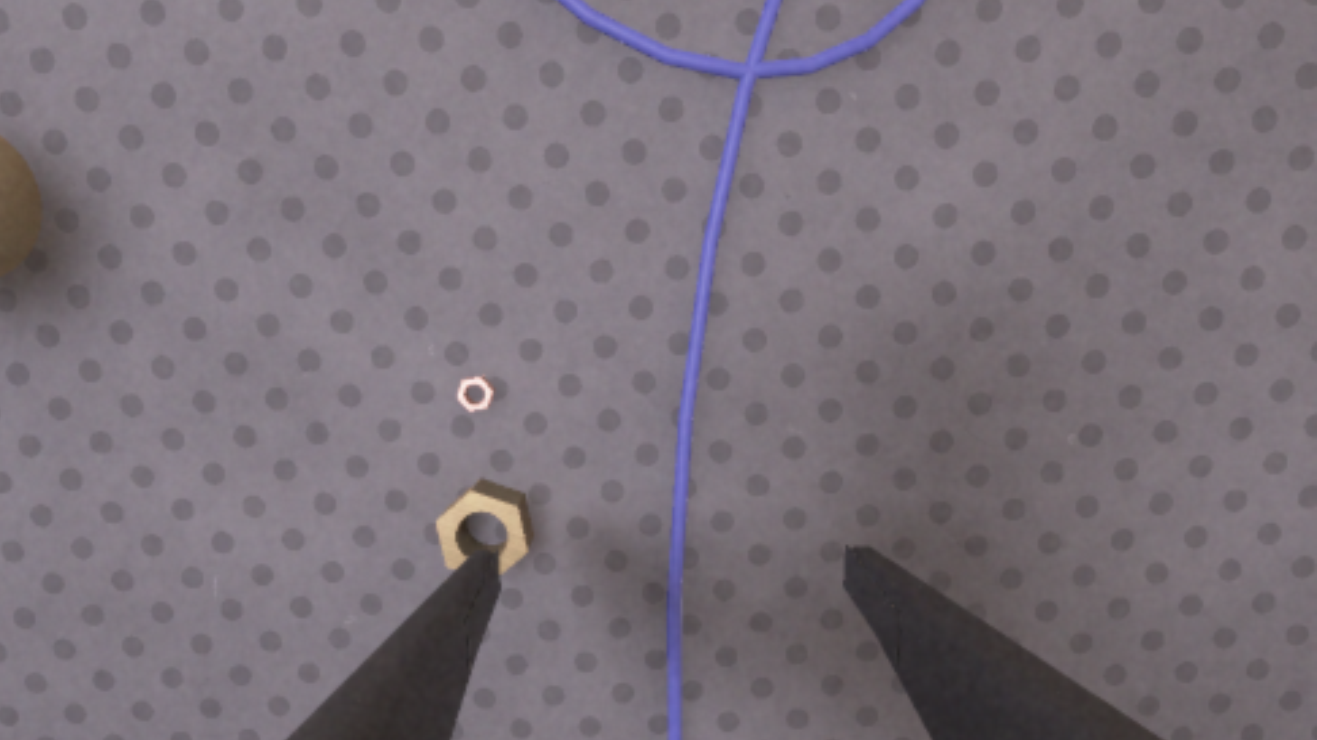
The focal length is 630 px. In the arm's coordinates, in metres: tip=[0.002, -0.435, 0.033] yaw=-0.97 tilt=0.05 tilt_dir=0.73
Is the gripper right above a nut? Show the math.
Nut: pixel (497, 502)
Spot straight below the gripper: (660, 496)
Error right in the picture ≈ -0.050 m
Error up in the picture ≈ 0.003 m
Picture right, in the arm's axes = (cos(yaw), sin(yaw)) = (cos(-0.97), sin(-0.97)) = (0.565, -0.825)
Picture up, in the arm's axes = (-sin(yaw), cos(yaw)) = (0.825, 0.565)
Move = error right × picture right + error up × picture up = -0.050 × (0.565, -0.825) + 0.003 × (0.825, 0.565) = (-0.026, 0.043) m
Goal = tip + move = (0.002, -0.435) + (-0.026, 0.043) = (-0.024, -0.392) m
Distance to move = √((-0.026)² + 0.043²) = 0.050 m
Lined up (within 0.02 m)? 0.050 ≥ 0.02, so no
